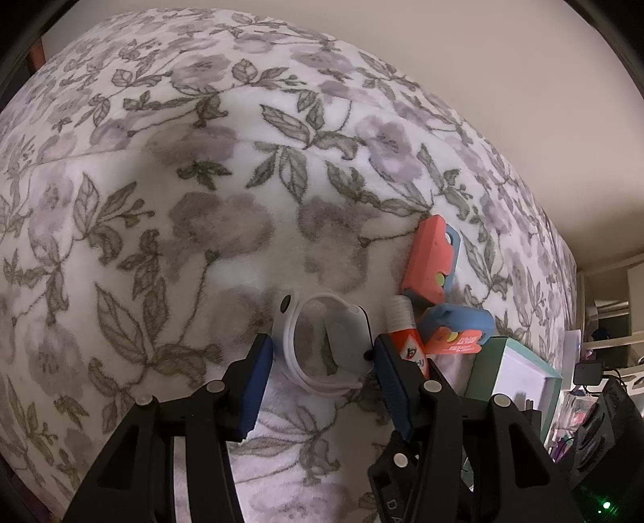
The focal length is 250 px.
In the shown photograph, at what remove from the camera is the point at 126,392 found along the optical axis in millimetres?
104

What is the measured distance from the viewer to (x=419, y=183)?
0.200 meters

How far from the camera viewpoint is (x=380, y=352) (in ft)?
0.358

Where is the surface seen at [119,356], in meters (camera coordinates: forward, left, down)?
(0.107, 0.122, 0.048)

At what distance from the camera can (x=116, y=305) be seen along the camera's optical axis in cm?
11.3

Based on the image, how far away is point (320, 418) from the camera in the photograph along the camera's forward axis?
0.455ft

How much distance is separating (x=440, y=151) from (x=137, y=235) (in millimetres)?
283

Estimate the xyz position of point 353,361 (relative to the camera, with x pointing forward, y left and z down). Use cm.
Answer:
(12.8, -1.8, 4.6)

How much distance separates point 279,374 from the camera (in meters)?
0.137

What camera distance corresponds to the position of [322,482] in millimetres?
129

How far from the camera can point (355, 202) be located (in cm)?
17.5

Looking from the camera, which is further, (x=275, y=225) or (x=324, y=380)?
(x=275, y=225)

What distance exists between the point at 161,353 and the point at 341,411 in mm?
117

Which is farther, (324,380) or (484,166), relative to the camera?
(484,166)

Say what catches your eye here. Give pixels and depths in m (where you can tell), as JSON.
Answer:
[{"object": "white looped band", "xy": [322, 350]}, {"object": "floral blanket", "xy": [169, 169], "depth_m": 0.136}]

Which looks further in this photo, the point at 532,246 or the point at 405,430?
the point at 532,246

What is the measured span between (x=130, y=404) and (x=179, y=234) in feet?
0.369

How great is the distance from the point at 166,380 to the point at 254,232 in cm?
10.6
